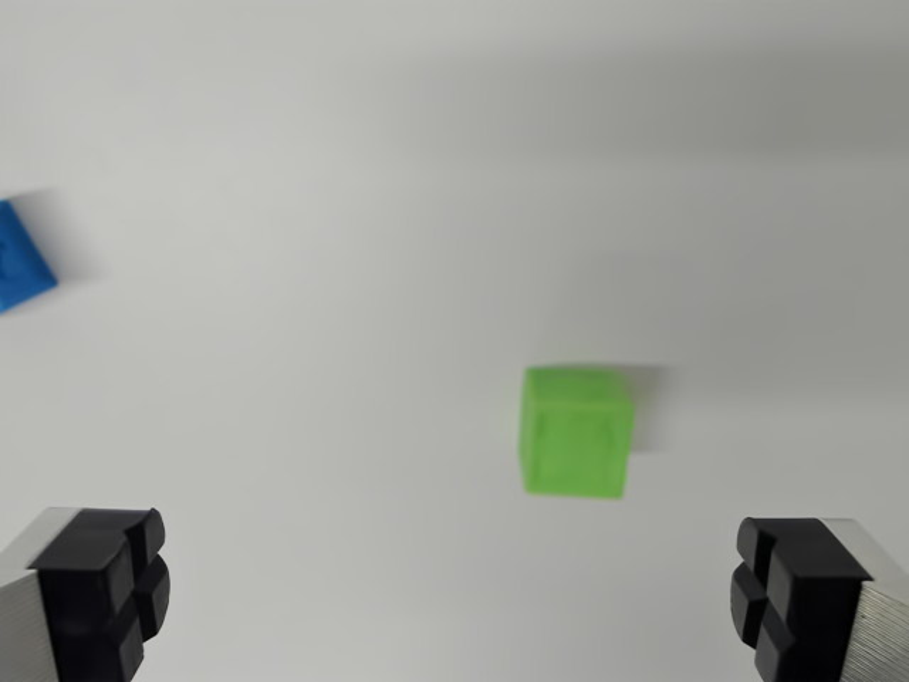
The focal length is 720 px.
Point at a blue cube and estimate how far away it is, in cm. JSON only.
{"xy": [22, 259], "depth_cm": 38.7}
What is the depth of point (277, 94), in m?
0.376
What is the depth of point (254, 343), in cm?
41.8
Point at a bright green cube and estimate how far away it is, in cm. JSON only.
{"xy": [575, 431], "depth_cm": 37.9}
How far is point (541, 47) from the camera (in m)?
0.368
